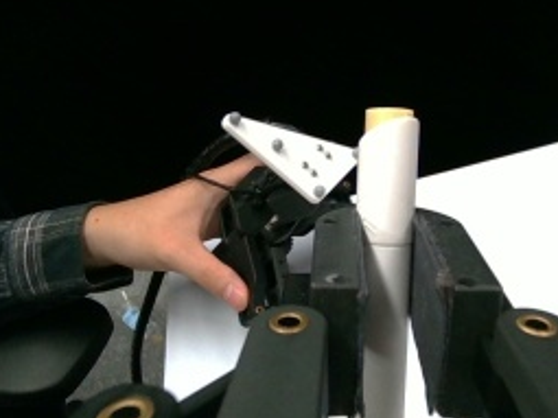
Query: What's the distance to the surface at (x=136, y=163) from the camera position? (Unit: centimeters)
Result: 115.2 centimeters
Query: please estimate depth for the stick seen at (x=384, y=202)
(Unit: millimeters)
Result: 94 millimeters
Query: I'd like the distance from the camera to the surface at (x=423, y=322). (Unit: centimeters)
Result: 8.4 centimeters
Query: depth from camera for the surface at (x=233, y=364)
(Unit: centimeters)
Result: 33.5 centimeters
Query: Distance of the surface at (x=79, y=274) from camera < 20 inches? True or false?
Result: true
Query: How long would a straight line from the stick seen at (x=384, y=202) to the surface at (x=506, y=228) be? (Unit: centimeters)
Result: 33.4 centimeters
